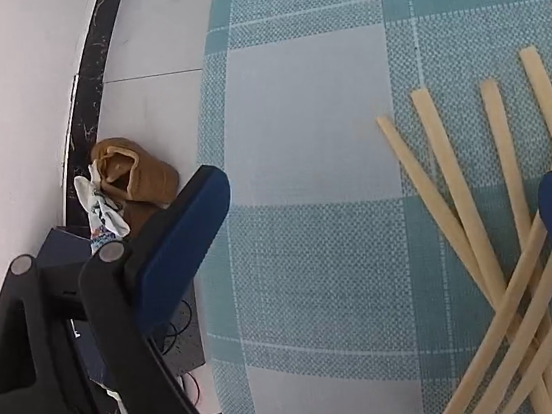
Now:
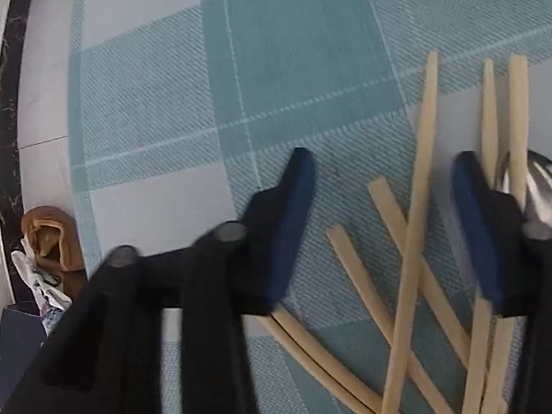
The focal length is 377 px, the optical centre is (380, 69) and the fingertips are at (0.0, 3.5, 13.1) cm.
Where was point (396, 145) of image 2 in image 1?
[543, 25]
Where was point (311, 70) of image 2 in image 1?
out of view
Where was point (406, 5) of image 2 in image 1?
out of view
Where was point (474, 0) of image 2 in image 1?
out of view
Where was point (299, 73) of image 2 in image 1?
out of view
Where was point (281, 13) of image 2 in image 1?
out of view
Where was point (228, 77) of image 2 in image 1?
out of view
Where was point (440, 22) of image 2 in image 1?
out of view
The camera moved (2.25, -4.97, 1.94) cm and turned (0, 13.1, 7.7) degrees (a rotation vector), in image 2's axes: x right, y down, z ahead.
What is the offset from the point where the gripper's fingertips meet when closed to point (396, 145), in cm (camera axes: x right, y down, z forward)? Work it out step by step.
In image 1: (543, 25)
Lens distortion: significant, but it mostly cancels in the depth
Without the rotation = (543, 25) rotated by (0, -13.1, -7.7) degrees = (442, 13)
Shift in y = 13 - 145 = -132 px
Pixels from centre = 13 - 69 = -56 px
Depth = (focal length * move down - pixels from centre * move ahead) / shift = (377 * (-4.97) - (-56) * 1.94) / (-132) = (-1873.69 - (-108.64)) / (-132) = -1765.05 / (-132) = 13.4 cm
Right of the camera = (x - centre x) * depth / focal length = (396 - 380) * 13.4 / 377 = 0.6 cm
Down from the camera = (y - centre y) * depth / focal length = (145 - 69) * 13.4 / 377 = 2.7 cm
From the fingertips = (right, down, depth) - fingertips = (0.6, 2.7, 13.4) - (0.0, 3.5, 13.1) = (0.6, -0.8, 0.3) cm
Is that point where the fingertips would close? yes
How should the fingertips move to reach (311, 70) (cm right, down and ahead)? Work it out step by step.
In image 1: out of view, so can't triangulate
Depth: about 13.6 cm
Right of the camera = (x - centre x) * depth / focal length = (311 - 380) * 13.6 / 377 = -2.5 cm
Down from the camera = (y - centre y) * depth / focal length = (70 - 69) * 13.6 / 377 = 0.0 cm
From the fingertips = (right, down, depth) - fingertips = (-2.5, 0.0, 13.6) - (0.0, 3.5, 13.1) = (-2.5, -3.5, 0.5) cm
Is that point where the fingertips would close? no
